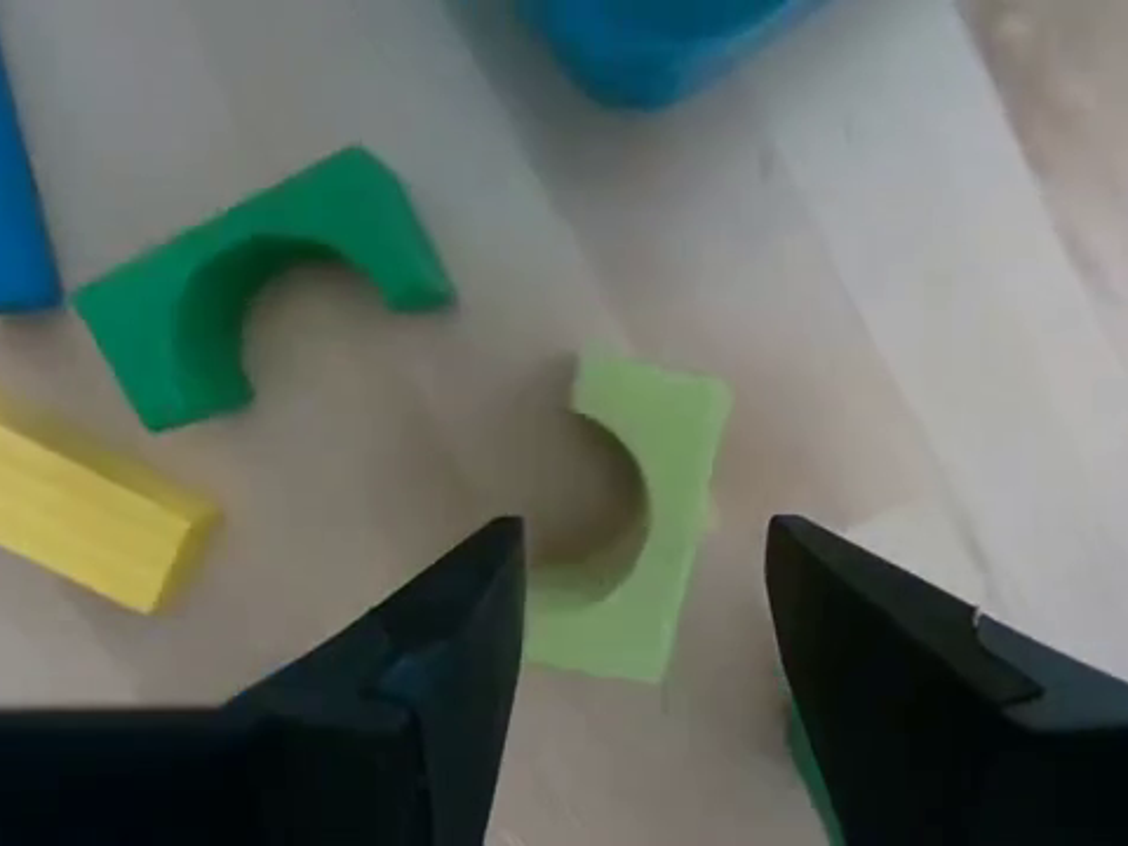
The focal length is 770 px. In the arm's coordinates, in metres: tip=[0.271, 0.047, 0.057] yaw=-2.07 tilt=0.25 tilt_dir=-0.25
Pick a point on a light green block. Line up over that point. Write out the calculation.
Light green block: at (598, 630)
Going straight down, the gripper lands at: (653, 499)
Offset right in the image ≈ -0.010 m
Offset up in the image ≈ -0.026 m
Image right, in the arm's axes = (cos(yaw), sin(yaw)) = (cos(-2.07), sin(-2.07)) = (-0.479, -0.878)
Image up, in the arm's axes = (-sin(yaw), cos(yaw)) = (0.878, -0.479)
Move = offset right * image right + offset up * image up = -0.010 * (-0.479, -0.878) + (-0.026) * (0.878, -0.479) = (-0.018, 0.021) m
Goal = tip + move = (0.271, 0.047) + (-0.018, 0.021) = (0.253, 0.068) m
Length of the move = sqrt((-0.018)^2 + 0.021^2) = 0.028 m
Lined up already (within 0.02 m)? 0.028 >= 0.02, so no
